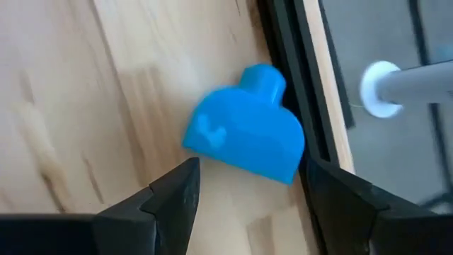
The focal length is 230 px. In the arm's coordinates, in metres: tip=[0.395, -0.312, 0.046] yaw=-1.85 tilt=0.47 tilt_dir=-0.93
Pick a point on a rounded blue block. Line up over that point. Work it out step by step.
Rounded blue block: pixel (243, 138)
Where the gripper would land: (247, 166)
Gap right in the image ≈ -0.002 m
Gap up in the image ≈ 0.013 m
Image right, in the arm's axes = (cos(yaw), sin(yaw)) = (cos(-1.85), sin(-1.85)) = (-0.276, -0.961)
Image up, in the arm's axes = (-sin(yaw), cos(yaw)) = (0.961, -0.276)
Move = gap right × image right + gap up × image up = -0.002 × (-0.276, -0.961) + 0.013 × (0.961, -0.276) = (0.013, -0.002) m
New position = tip + move = (0.395, -0.312) + (0.013, -0.002) = (0.408, -0.314) m
Length of the move = √(0.013² + (-0.002)²) = 0.013 m
Lined up before moving (within 0.02 m)? 0.013 < 0.02, so yes
